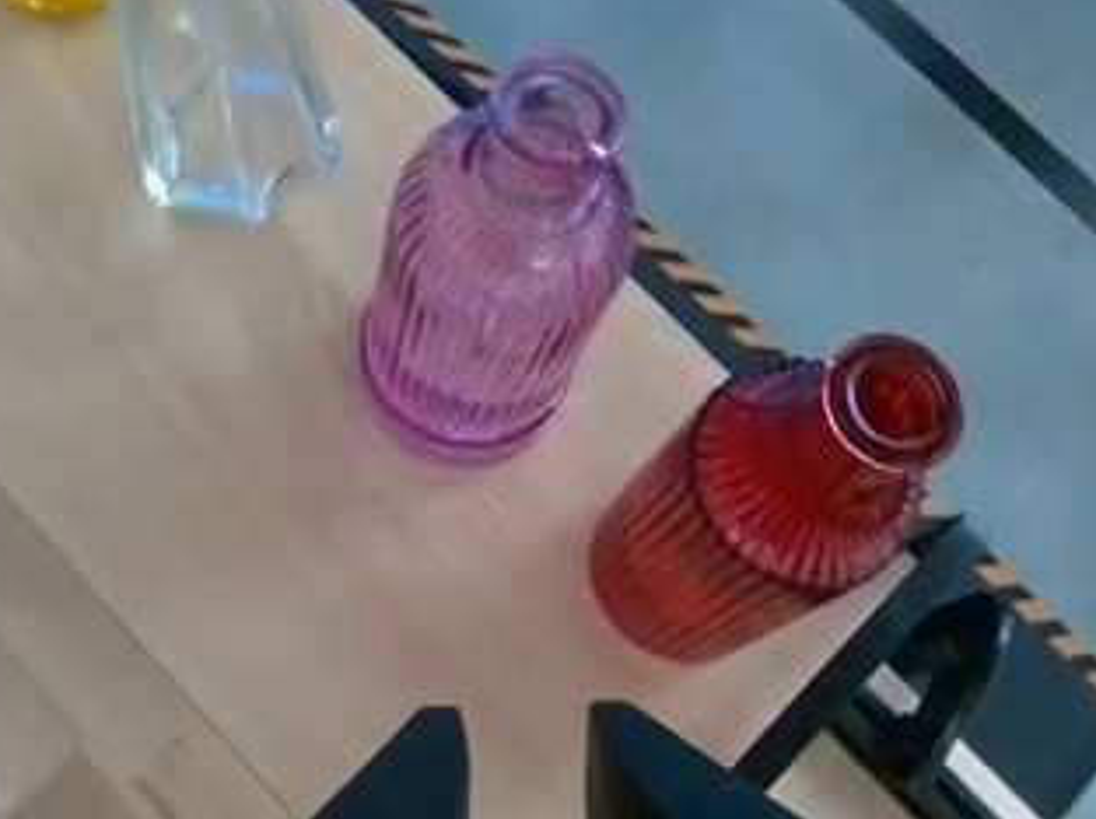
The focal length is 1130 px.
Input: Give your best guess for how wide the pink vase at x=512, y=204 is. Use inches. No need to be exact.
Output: Probably around 2 in.
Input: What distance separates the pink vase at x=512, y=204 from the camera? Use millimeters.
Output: Somewhere near 250 mm.
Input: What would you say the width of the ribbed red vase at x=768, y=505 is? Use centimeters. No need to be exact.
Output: That'd be about 5 cm.
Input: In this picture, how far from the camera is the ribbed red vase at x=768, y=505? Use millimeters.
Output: It's roughly 252 mm from the lens.
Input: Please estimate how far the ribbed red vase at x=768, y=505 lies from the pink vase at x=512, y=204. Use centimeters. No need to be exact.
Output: Around 9 cm, point to point.
